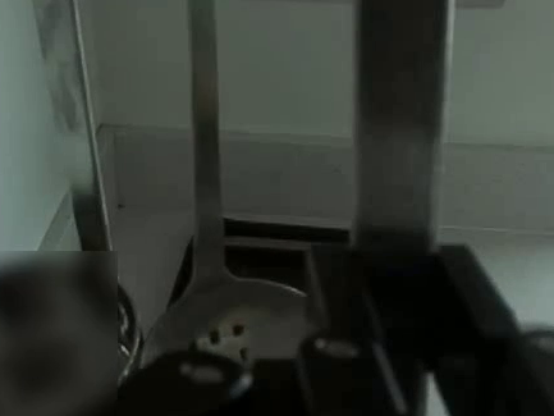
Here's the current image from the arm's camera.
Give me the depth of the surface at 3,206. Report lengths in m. 0.786 m.
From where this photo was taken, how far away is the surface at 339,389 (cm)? 11.7 cm.
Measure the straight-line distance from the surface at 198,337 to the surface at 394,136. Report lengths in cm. 17.0 cm.
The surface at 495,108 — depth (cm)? 104.2 cm.
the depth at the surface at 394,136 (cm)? 14.6 cm.
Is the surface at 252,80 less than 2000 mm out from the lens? Yep.
